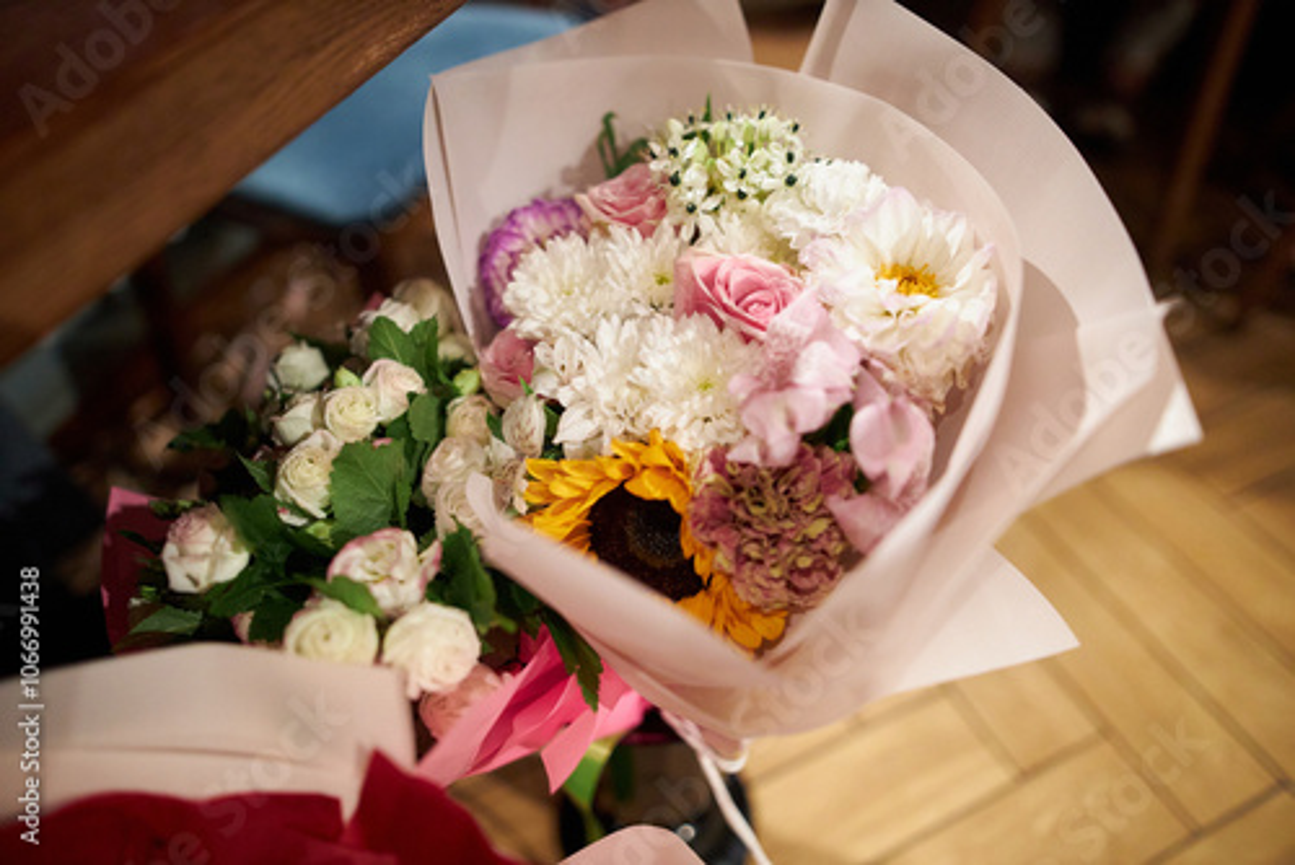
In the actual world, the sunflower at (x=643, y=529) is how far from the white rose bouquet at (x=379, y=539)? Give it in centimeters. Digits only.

12.3

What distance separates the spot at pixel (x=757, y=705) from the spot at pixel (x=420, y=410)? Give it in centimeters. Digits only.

22.9

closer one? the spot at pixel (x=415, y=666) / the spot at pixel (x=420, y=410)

spot at pixel (x=415, y=666)

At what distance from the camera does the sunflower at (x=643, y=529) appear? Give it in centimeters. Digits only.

55.9

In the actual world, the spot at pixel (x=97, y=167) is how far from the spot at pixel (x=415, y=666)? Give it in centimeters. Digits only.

24.3

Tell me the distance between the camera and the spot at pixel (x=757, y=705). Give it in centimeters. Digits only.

53.0

